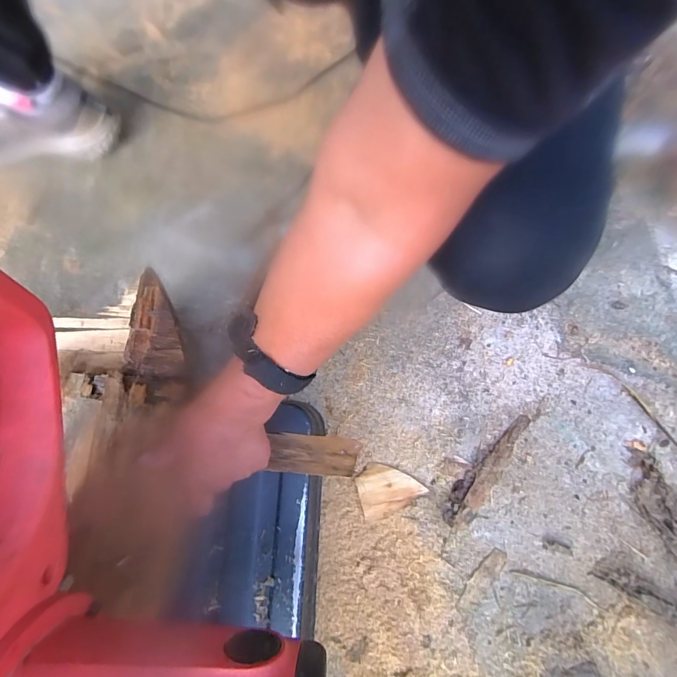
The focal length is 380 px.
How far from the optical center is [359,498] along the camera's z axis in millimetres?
459

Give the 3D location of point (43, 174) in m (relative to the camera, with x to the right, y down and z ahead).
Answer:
(-0.444, -0.248, 0.579)

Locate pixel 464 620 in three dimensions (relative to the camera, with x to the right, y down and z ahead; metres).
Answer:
(0.137, 0.308, 0.419)

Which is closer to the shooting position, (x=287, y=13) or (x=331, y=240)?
(x=331, y=240)

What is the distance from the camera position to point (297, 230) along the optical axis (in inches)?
9.59

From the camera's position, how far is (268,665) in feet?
0.63

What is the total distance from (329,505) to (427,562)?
0.417 ft

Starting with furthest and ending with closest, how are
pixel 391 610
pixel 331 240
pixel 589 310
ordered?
pixel 589 310, pixel 391 610, pixel 331 240

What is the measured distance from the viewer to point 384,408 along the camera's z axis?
0.50 meters

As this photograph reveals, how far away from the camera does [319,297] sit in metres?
0.24

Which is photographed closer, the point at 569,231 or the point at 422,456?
the point at 569,231

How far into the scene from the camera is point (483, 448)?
18.71 inches

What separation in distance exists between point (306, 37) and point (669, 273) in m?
0.72

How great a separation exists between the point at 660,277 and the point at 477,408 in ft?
1.26

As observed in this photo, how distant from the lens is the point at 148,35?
0.70m

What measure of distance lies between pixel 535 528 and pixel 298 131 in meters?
0.66

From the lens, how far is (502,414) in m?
0.49

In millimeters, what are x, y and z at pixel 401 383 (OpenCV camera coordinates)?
(83, 59, 505)

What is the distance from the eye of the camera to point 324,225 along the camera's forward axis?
22.5 cm

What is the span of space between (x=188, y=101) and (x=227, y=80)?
0.258ft

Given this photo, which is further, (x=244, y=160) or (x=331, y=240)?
(x=244, y=160)

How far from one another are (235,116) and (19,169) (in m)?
0.34

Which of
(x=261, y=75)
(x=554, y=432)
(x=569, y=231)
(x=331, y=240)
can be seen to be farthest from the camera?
(x=261, y=75)
